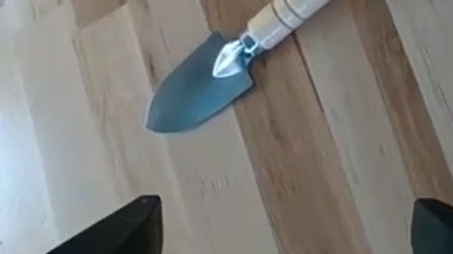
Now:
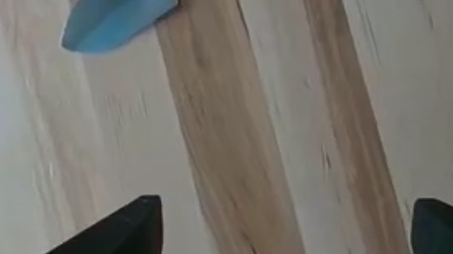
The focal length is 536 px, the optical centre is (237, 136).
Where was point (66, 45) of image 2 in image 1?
[150, 126]
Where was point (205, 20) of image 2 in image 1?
[279, 98]
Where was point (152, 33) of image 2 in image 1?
[230, 112]
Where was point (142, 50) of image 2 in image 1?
[221, 128]
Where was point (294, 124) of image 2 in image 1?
[373, 194]
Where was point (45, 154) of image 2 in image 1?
hidden
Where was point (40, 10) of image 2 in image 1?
[125, 96]
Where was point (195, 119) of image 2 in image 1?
[275, 192]
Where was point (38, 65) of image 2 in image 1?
[126, 146]
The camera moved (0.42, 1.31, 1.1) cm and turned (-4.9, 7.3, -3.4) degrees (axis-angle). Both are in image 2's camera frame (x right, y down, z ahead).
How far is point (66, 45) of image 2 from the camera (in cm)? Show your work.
In image 1: (150, 126)
Lens distortion: small
Corrected for the turn = (150, 126) rotated by (4.9, -7.3, 3.4) degrees = (79, 72)
Shift in y = 72 - 45 = 27 px
Pixels from centre = 72 - 136 = -64 px
Depth = (focal length · move down - pixels from centre · move ahead) / shift = (536 · 1.31 - (-64) · 1.1) / 27 = (702.16 - (-70.4)) / 27 = 772.56 / 27 = 28.6 cm
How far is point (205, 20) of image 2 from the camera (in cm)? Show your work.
In image 1: (279, 98)
Lens distortion: small
Corrected for the turn = (279, 98) rotated by (4.9, -7.3, 3.4) degrees = (214, 52)
Shift in y = 52 - 20 = 32 px
Pixels from centre = 52 - 136 = -84 px
Depth = (focal length · move down - pixels from centre · move ahead) / shift = (536 · 1.31 - (-84) · 1.1) / 32 = (702.16 - (-92.4)) / 32 = 794.56 / 32 = 24.8 cm
